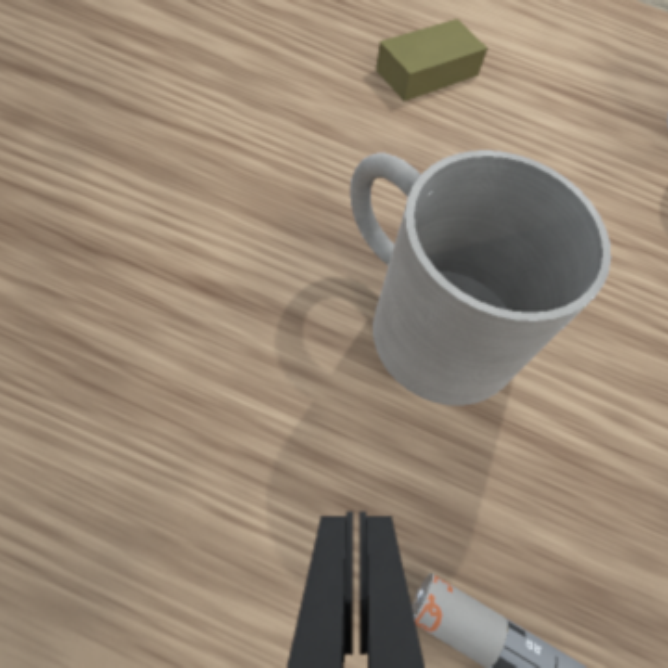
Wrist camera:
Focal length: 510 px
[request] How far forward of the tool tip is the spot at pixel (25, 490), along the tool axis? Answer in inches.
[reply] 2.8
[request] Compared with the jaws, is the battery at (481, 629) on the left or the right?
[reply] right
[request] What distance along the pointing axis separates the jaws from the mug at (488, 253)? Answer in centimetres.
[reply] 16.1
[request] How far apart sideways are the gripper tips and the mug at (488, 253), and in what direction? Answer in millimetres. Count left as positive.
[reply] -65
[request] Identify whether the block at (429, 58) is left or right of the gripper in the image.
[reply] right
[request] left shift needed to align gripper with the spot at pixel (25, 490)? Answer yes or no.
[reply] yes
